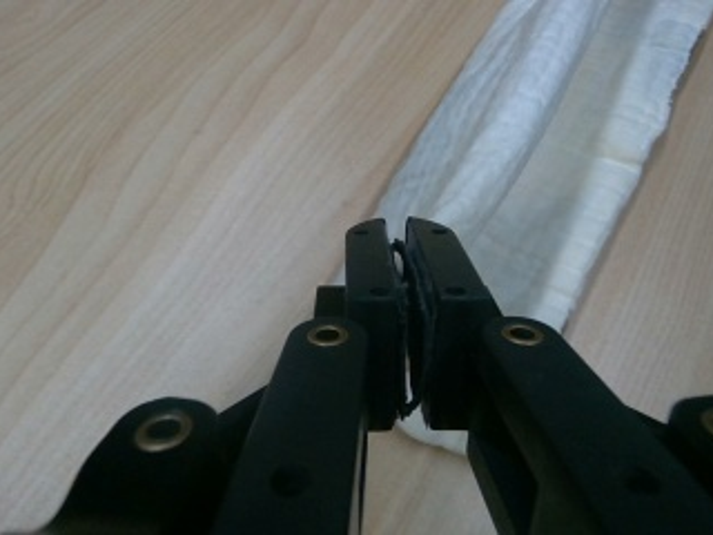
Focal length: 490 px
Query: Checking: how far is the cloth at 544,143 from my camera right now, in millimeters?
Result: 207 millimeters
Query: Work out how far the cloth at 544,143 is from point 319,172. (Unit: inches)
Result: 3.8 inches
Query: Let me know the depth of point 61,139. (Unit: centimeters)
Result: 20.8 centimeters
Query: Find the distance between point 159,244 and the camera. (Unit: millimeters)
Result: 185 millimeters
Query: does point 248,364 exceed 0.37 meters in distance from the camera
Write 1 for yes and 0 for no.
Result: 0
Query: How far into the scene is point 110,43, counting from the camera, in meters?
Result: 0.235 meters
